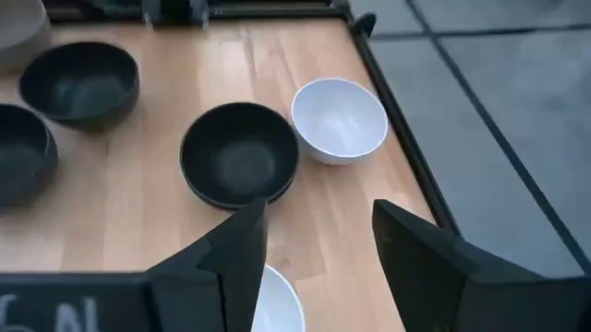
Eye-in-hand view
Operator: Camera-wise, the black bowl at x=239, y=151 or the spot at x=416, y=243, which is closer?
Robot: the spot at x=416, y=243
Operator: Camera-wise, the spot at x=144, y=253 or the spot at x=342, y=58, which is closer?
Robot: the spot at x=144, y=253
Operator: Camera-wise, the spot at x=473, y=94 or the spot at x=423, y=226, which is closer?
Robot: the spot at x=423, y=226
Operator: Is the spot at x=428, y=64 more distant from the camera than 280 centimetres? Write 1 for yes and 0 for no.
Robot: 0
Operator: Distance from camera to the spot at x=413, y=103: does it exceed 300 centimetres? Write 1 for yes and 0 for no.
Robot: 0
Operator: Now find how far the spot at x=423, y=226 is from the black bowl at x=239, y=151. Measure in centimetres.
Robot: ~37.9 centimetres
